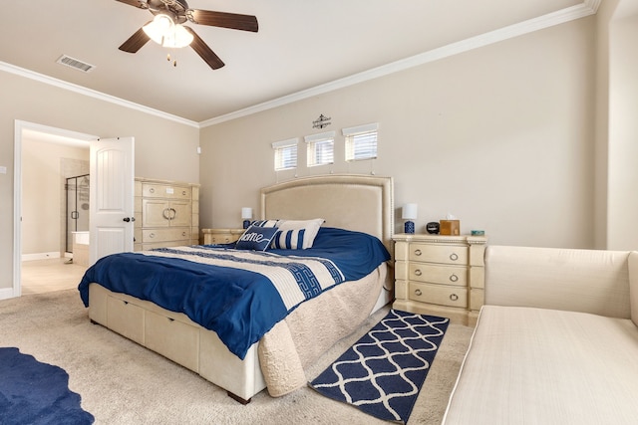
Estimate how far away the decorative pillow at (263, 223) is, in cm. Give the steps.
Edges: (250, 223), (280, 223)
Real span ≈ 36.7 cm
Span in pixels = 280 - 250 = 30 px
Focal length ≈ 290 px
Depth = focal length * real span / span in pixels = 290 * 36.7 / 30 = 354.8 cm
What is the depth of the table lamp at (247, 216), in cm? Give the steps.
Edges: (245, 207), (245, 229)
Real span ≈ 34.7 cm
Span in pixels = 229 - 207 = 22 px
Depth = focal length * real span / span in pixels = 290 * 34.7 / 22 = 457.4 cm
